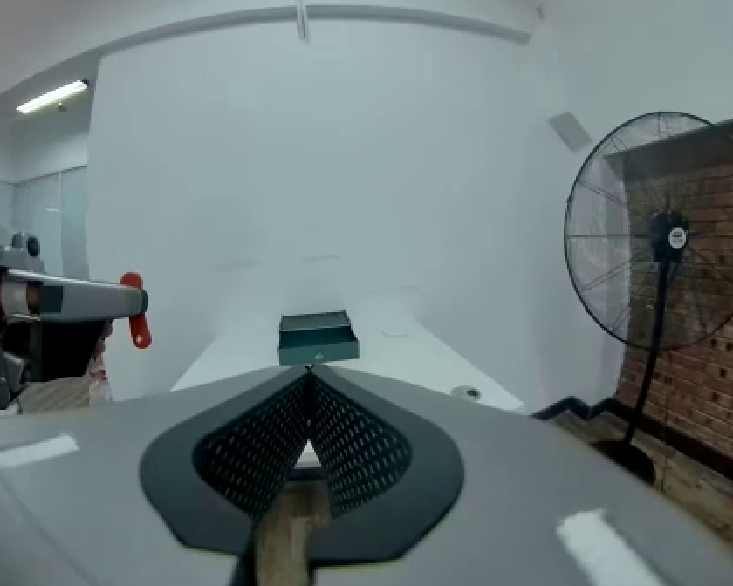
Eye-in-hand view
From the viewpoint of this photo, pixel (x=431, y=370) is 0.71 metres away.
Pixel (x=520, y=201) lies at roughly 1.11 metres from the camera.
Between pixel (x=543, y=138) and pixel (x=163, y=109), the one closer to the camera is pixel (x=163, y=109).
